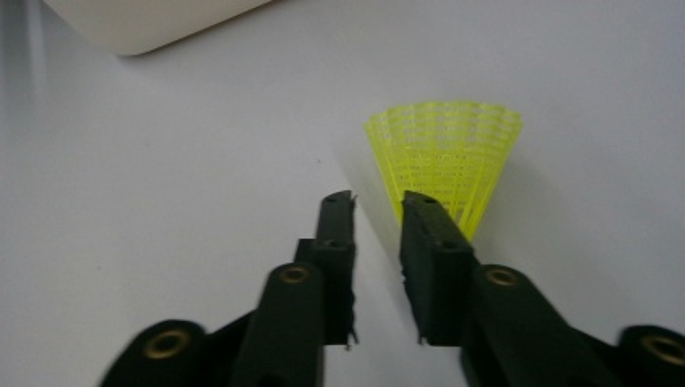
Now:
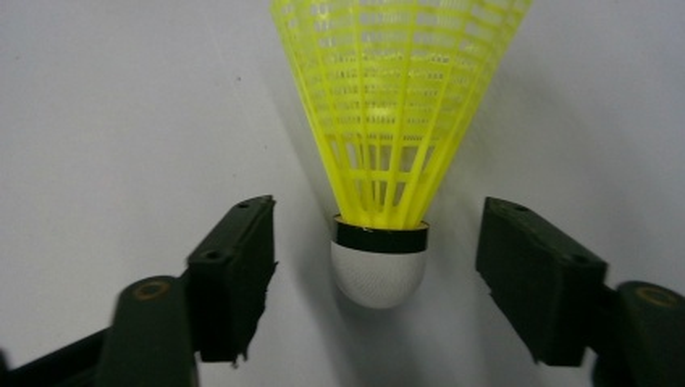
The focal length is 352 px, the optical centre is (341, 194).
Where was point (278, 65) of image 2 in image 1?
[349, 152]
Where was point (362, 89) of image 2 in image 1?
[428, 174]
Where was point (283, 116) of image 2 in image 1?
[355, 189]
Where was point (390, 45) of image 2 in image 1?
[446, 148]
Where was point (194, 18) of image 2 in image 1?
[283, 118]
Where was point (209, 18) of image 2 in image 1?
[294, 118]
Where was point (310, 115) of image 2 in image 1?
[390, 189]
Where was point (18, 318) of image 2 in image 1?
hidden
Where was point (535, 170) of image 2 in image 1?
[538, 227]
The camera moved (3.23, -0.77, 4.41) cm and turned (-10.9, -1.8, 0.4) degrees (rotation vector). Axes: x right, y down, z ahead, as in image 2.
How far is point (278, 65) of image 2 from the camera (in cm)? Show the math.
Same point in image 1: (349, 152)
Lens distortion: small
Without the rotation = (349, 152) rotated by (10.9, 1.8, -0.4) degrees = (360, 81)
Parallax in x = 360 - 278 = 82 px
Pixels from centre = 360 - 341 = 19 px
Depth = (focal length * move right - pixels from centre * move ahead) / parallax = (352 * 3.23 - 19 * 4.41) / 82 = (1136.96 - 83.79) / 82 = 1053.17 / 82 = 12.8 cm
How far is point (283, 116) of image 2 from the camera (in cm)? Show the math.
Same point in image 1: (355, 189)
Lens distortion: small
Without the rotation = (355, 189) rotated by (10.9, 1.8, -0.4) degrees = (366, 121)
Parallax in x = 366 - 283 = 83 px
Pixels from centre = 366 - 341 = 25 px
Depth = (focal length * move right - pixels from centre * move ahead) / parallax = (352 * 3.23 - 25 * 4.41) / 83 = (1136.96 - 110.25) / 83 = 1026.71 / 83 = 12.4 cm
